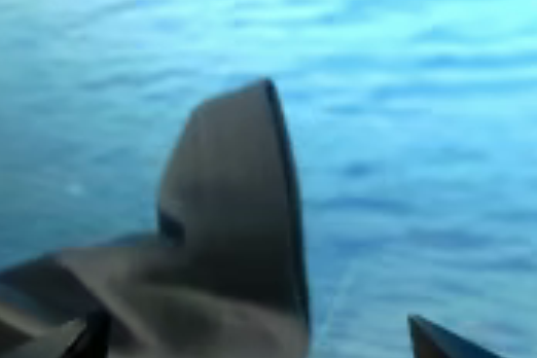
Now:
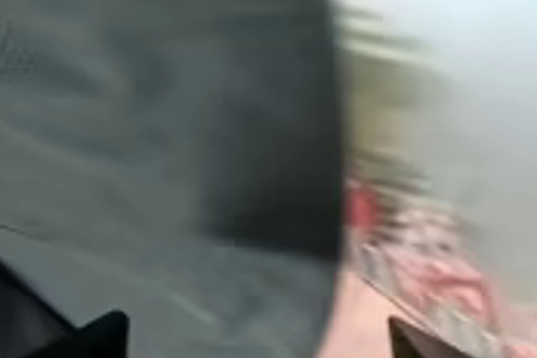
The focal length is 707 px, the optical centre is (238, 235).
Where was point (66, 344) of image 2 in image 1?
on the gripper
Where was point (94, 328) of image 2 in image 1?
on the gripper
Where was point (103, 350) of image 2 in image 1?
on the gripper
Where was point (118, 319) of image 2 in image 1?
on the gripper
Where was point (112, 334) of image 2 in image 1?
on the gripper
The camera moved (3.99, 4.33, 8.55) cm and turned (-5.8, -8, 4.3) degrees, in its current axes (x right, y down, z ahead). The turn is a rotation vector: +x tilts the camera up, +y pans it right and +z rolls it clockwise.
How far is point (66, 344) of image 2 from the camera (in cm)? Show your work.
Match in image 1: it moves with the camera, so can't triangulate
Estimated depth ≈ 14.1 cm
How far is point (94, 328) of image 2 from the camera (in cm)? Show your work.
Match in image 1: it moves with the camera, so can't triangulate
Estimated depth ≈ 15.1 cm
